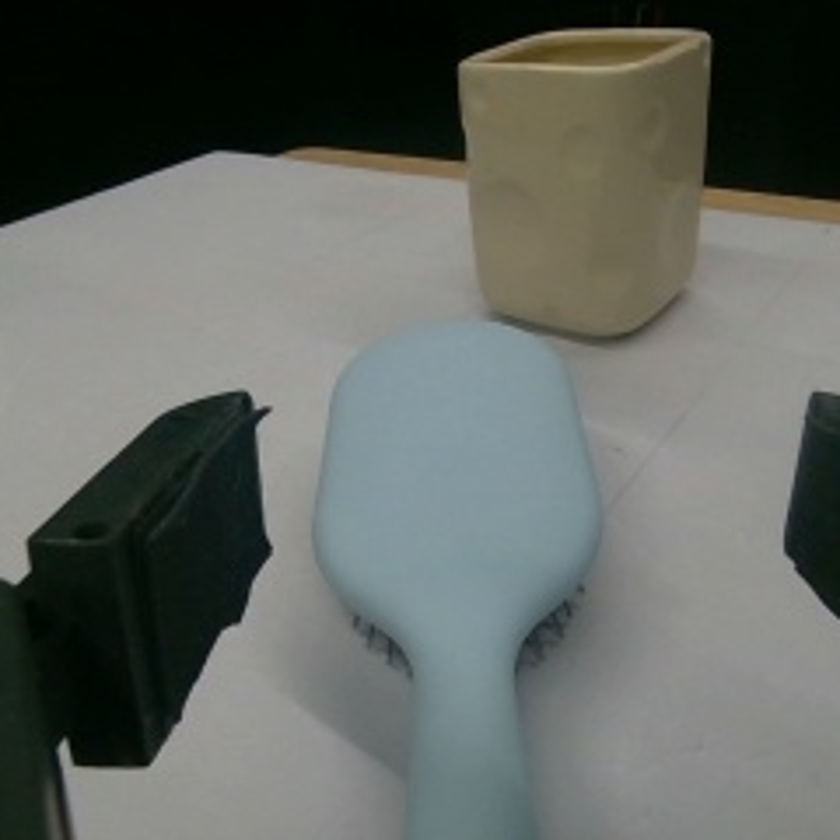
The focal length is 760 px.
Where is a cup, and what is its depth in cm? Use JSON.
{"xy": [582, 96], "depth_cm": 26.0}
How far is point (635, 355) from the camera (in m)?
0.306
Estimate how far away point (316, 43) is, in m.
1.106
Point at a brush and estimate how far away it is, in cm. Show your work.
Pixel: (456, 495)
Endpoints: (330, 581), (579, 581)
Size in pixels = 579 - 330 = 249 px
Real size: about 5.7 cm
Distance from the camera = focal length * real size / size in pixels = 760 * 5.7 / 249 = 17.4 cm
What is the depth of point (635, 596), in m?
0.201
